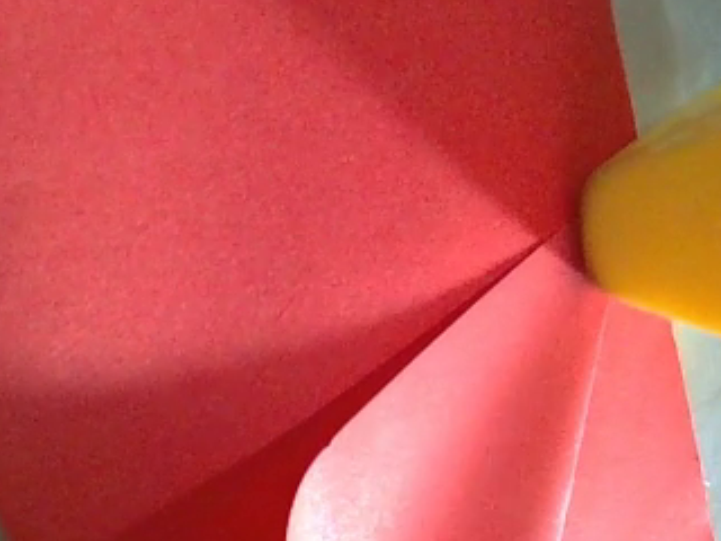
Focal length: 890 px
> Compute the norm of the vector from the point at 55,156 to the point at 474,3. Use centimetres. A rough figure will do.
approx 5 centimetres
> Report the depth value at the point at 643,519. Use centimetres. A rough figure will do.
13 centimetres.
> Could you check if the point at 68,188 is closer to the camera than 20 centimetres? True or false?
True
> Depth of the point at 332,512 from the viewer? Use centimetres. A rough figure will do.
It's about 9 centimetres away.
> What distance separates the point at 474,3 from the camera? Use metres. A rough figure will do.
Around 0.10 metres.
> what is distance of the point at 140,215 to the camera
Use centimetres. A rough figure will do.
8 centimetres, roughly.
